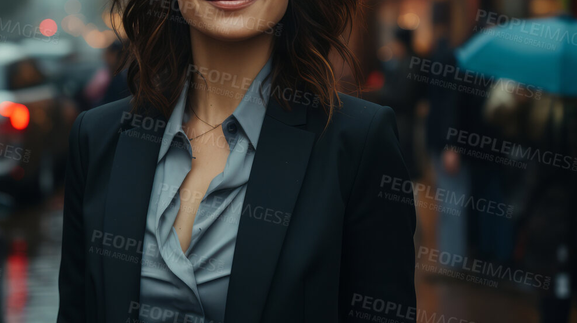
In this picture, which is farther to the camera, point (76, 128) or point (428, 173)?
point (428, 173)

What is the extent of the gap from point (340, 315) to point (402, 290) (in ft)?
0.50

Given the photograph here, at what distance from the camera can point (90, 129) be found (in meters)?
1.96

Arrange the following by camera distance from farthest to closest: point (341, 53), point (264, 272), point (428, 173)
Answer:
point (428, 173) → point (341, 53) → point (264, 272)

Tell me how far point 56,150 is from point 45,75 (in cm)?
118

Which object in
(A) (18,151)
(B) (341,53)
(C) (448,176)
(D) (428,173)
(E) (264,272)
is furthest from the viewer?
(D) (428,173)

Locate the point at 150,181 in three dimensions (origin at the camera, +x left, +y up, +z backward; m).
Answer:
(0.30, -0.04, -1.87)

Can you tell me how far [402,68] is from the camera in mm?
8158

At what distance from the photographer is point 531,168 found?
4530 mm

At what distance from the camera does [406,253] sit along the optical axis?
1808mm

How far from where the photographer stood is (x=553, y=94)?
4290mm

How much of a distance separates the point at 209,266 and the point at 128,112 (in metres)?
0.43

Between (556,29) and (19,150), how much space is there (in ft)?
25.9

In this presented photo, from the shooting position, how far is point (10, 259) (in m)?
8.45

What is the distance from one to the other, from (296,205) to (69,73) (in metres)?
24.4

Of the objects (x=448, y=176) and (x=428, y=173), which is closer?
(x=448, y=176)

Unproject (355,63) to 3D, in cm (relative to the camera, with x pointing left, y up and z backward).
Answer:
(-16, 24, -207)

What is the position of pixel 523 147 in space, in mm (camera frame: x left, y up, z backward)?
(-1512, 96, -5684)

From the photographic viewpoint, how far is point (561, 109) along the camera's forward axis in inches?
173

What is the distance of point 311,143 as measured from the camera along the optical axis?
1808 mm

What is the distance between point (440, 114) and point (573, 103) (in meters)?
3.93

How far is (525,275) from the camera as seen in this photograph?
14.8ft

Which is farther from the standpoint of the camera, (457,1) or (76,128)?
(457,1)
